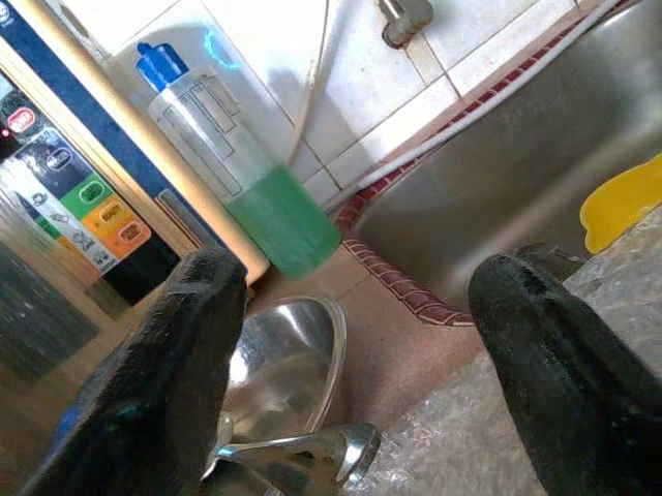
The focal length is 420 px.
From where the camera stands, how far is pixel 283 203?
0.327 meters

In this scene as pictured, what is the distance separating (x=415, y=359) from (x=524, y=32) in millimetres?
528

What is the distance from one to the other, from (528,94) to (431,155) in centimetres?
12.4

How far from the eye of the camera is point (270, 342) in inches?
9.22

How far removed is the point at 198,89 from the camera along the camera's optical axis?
0.299 metres

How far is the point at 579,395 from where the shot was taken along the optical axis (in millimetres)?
64

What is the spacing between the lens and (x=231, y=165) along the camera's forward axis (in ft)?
1.022

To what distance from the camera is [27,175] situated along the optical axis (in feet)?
0.957

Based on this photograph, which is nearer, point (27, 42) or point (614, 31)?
point (27, 42)

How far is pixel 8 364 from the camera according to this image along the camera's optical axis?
26.6 cm

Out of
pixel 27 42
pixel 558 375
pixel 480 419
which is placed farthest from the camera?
pixel 27 42

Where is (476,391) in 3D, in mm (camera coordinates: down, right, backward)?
(38, 39, -113)

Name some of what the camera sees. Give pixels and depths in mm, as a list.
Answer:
- spoon (301,451): 129 mm

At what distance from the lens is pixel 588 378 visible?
6.3 cm

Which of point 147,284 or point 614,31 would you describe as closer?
point 147,284

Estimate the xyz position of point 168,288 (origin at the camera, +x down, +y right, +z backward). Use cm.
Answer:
(0.7, -3.1, -7.7)

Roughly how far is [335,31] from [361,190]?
196 millimetres

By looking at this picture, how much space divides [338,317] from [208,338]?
0.368 feet
